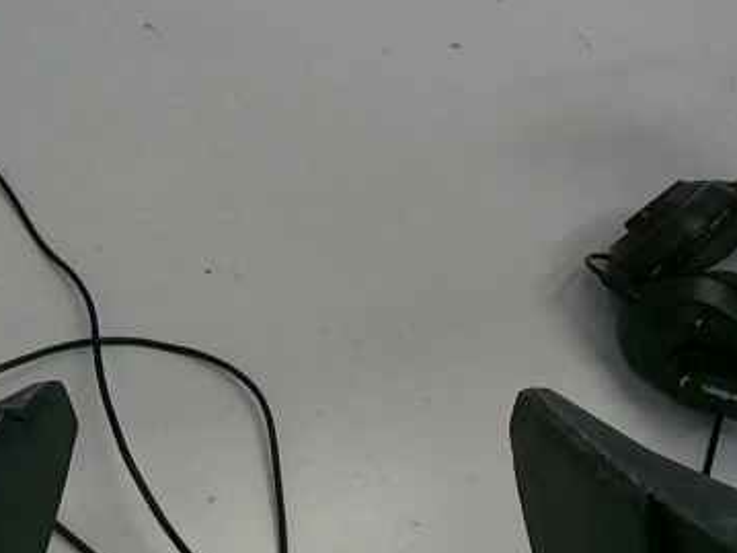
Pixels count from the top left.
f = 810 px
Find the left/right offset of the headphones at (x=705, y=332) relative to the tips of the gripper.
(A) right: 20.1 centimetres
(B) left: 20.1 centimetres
A
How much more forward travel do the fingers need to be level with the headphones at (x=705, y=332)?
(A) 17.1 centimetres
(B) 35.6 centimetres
A
